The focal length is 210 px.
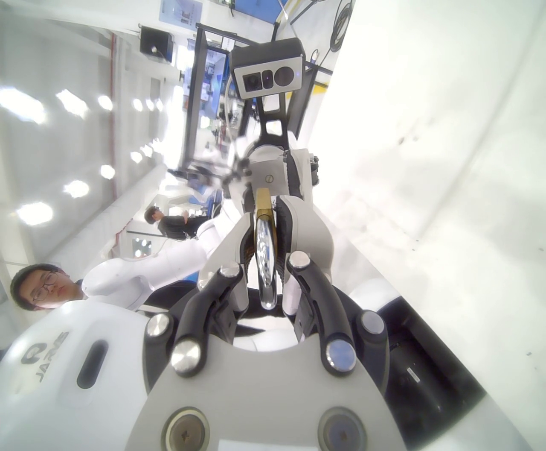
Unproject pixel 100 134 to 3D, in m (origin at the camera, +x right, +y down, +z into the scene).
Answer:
(-3.540, -1.777, 4.177)

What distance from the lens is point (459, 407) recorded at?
1.407 feet

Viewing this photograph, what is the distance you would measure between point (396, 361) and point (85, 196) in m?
5.598

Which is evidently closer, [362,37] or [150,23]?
[362,37]

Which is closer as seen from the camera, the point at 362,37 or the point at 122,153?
the point at 362,37

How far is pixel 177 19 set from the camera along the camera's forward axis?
3467 mm

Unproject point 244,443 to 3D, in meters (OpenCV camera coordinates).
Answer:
(-0.005, 0.051, 0.043)

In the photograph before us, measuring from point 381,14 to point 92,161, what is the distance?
216.23 inches

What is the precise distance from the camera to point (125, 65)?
4.140 metres

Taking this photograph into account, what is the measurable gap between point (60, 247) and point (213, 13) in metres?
5.282

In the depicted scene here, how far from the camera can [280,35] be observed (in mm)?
3344

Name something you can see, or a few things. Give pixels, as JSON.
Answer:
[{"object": "chrome shackle", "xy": [265, 265]}]

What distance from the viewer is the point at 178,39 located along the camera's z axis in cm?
381.2

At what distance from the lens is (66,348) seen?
26.4cm

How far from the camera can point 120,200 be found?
16.252 ft

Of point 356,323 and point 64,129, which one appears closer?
point 356,323

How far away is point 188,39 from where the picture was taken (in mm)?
3769

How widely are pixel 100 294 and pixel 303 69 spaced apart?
530mm
